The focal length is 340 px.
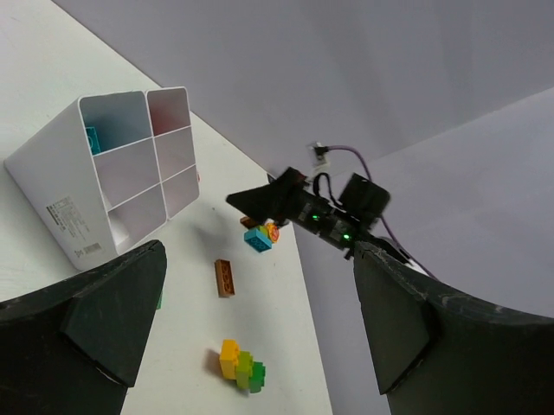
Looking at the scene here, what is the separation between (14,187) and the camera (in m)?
0.350

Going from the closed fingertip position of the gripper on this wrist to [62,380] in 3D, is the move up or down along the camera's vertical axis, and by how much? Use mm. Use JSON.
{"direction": "down", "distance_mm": 22}

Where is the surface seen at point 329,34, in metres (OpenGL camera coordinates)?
(0.107, 0.322, -0.614)

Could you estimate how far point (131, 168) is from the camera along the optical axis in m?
0.401

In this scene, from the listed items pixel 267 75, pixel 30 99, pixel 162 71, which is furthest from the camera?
pixel 267 75

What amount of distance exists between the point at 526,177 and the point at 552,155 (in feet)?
0.248

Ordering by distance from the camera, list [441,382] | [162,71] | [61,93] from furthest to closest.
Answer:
[162,71] > [61,93] > [441,382]

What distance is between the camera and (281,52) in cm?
63.4

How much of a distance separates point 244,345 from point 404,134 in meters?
0.696

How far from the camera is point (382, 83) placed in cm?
74.8

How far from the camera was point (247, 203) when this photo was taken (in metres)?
0.540

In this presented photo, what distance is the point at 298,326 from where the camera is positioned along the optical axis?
0.814m

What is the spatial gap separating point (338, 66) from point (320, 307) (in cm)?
63.1

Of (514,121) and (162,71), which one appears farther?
(514,121)

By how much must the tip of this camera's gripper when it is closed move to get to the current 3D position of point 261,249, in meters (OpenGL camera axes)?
(-0.014, -0.070, -0.615)

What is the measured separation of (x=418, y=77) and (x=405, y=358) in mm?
797

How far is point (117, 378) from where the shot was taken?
104 mm

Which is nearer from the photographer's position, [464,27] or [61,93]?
[61,93]

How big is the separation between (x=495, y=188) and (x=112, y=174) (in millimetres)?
866

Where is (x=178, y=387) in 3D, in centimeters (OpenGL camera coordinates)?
(-12.1, -23.3, -44.3)

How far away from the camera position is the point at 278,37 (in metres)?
0.604

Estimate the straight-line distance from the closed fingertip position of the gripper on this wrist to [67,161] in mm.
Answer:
259

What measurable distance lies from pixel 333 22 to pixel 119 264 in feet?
2.027

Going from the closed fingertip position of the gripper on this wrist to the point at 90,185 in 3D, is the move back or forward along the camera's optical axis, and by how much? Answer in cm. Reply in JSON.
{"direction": "forward", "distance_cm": 17.1}

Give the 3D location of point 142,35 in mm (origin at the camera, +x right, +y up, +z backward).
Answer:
(-212, 291, -557)

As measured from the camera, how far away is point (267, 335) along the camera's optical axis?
2.230 ft

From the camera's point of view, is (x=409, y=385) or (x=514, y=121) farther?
(x=514, y=121)
